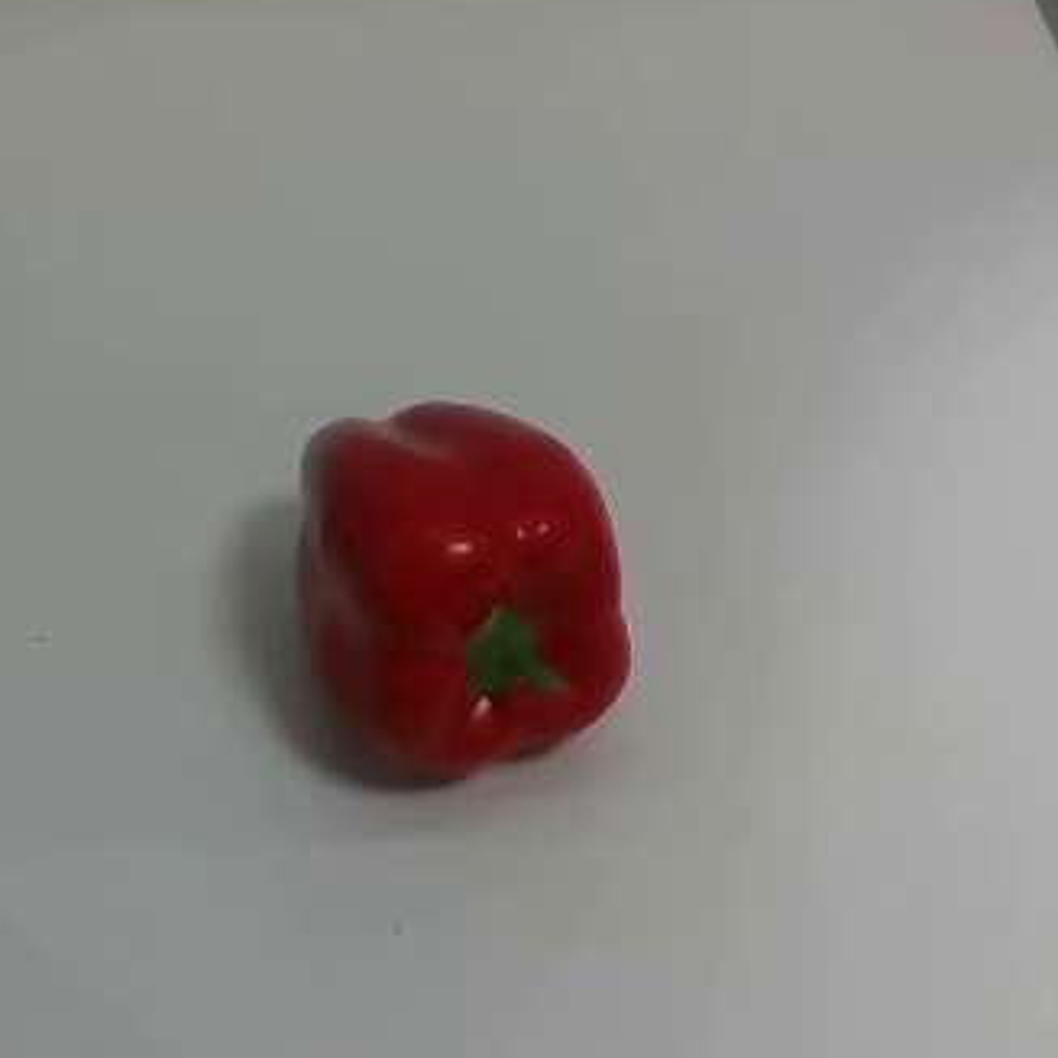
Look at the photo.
Any idea how wide the bell pepper is (centimetres)?
Answer:
7.4
In this picture, how far from the camera is the bell pepper (centimetres)?
Answer:
41.8
